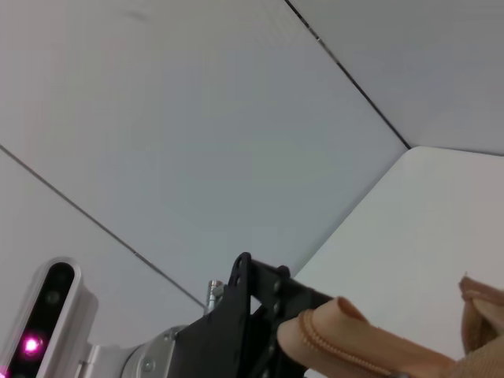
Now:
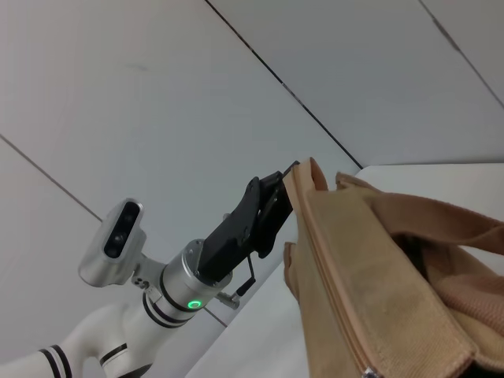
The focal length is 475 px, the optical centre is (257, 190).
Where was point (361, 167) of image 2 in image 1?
[409, 146]
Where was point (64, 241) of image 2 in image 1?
[43, 243]
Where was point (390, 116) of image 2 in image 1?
[468, 95]
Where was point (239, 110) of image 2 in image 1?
[261, 76]
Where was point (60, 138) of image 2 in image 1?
[31, 114]
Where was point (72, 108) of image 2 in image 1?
[45, 73]
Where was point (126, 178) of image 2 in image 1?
[119, 164]
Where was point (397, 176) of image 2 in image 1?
[463, 168]
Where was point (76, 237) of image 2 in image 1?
[58, 238]
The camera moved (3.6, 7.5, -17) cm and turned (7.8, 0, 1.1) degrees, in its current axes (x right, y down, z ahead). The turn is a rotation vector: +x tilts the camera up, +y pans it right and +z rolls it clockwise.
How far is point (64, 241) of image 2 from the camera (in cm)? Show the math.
In image 1: (43, 243)
Lens distortion: small
With the camera's turn undone = (43, 243) rotated by (-7.8, 0, -1.1) degrees = (39, 314)
Parallax in y = 314 - 241 = 73 px
Pixels from centre = 314 - 190 = 124 px
Depth = (focal length * move down - pixels from centre * move ahead) / parallax = (475 * 7.5 - 124 * (-17)) / 73 = (3562.5 - (-2108)) / 73 = 5670.5 / 73 = 77.7 cm
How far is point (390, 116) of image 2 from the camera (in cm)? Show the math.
In image 1: (468, 95)
Lens distortion: small
With the camera's turn undone = (468, 95) rotated by (-7.8, 0, -1.1) degrees = (463, 157)
Parallax in x = 463 - 390 = 73 px
Pixels from centre = 463 - 257 = 206 px
Depth = (focal length * move right - pixels from centre * move ahead) / parallax = (475 * 3.6 - 206 * (-17)) / 73 = (1710 - (-3502)) / 73 = 5212 / 73 = 71.4 cm
